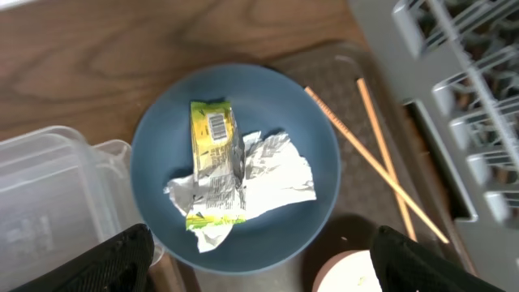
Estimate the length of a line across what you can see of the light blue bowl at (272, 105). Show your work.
True size ≈ 20.1 cm
Edge pixels: (173, 85), (296, 253)
Apparent size = sqrt((296 - 173)^2 + (253 - 85)^2) = 208 px
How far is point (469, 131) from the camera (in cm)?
26.3
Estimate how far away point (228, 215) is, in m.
0.238
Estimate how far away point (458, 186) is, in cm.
29.0
